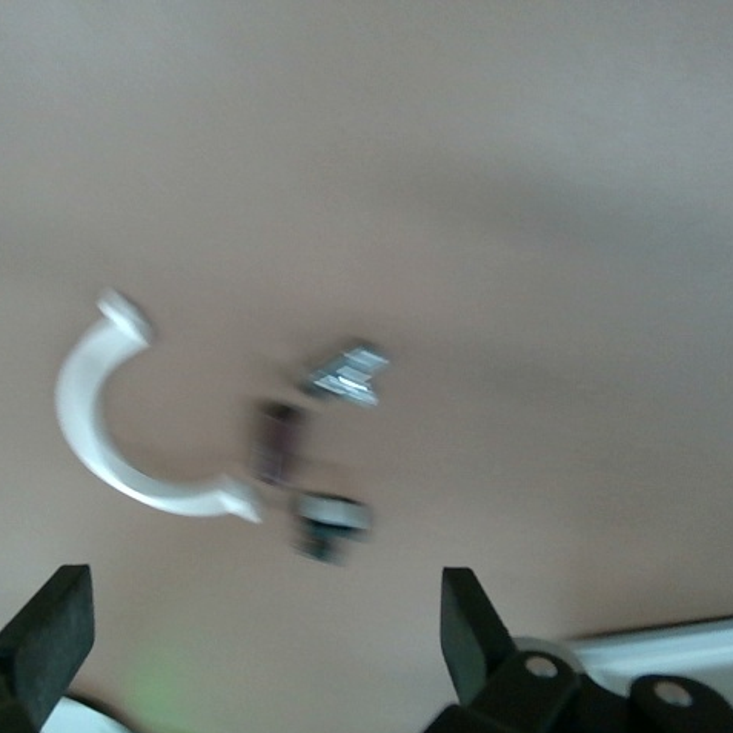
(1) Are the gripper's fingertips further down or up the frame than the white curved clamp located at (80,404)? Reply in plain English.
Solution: In the frame, the gripper's fingertips appear further down.
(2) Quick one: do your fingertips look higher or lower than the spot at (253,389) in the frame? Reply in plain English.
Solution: In the frame, the fingertips appear lower than the spot at (253,389).
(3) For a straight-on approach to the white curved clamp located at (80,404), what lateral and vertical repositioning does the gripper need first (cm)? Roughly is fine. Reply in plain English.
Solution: To aim the arm at the white curved clamp located at (80,404), jog it 16 cm to the left and 1 cm up.
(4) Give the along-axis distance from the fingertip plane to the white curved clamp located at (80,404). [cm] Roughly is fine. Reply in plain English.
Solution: Moving straight along its axis, the tool tip reaches the level of the white curved clamp located at (80,404) after 29 cm.
